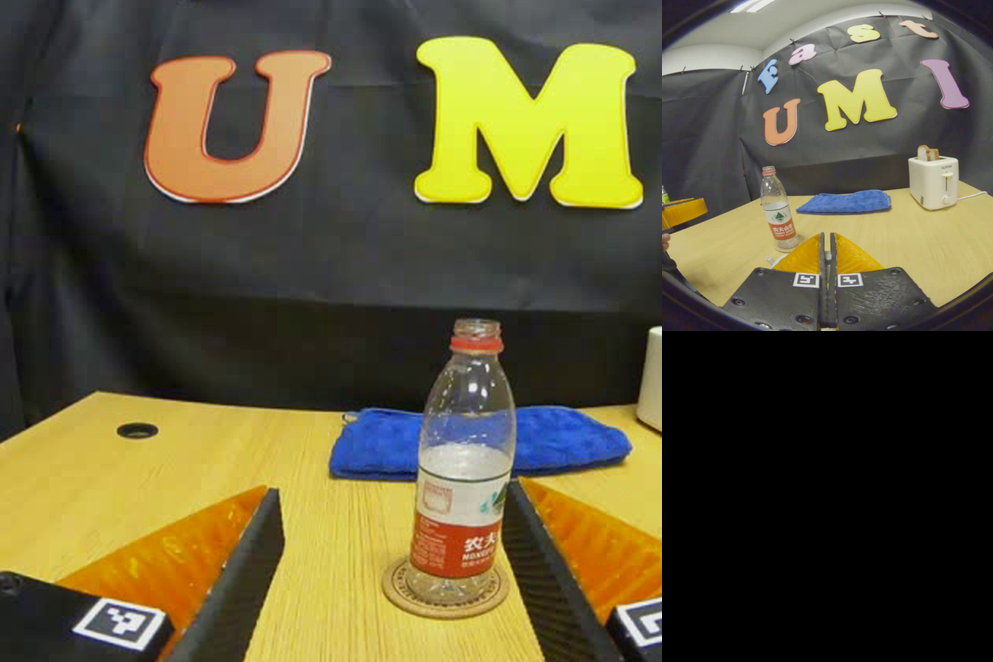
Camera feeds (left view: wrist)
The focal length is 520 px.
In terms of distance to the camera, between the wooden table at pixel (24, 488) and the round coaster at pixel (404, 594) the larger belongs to the wooden table.
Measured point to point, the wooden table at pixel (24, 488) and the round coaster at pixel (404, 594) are 0.357 m apart.
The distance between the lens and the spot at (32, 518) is 0.353 m.
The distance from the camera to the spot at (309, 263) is 0.657 m.
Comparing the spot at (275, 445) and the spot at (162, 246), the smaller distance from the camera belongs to the spot at (275, 445).
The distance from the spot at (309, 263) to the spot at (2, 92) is 0.589 m.
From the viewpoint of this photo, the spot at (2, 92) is 0.576 m away.
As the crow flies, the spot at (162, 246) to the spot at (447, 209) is 0.399 m.
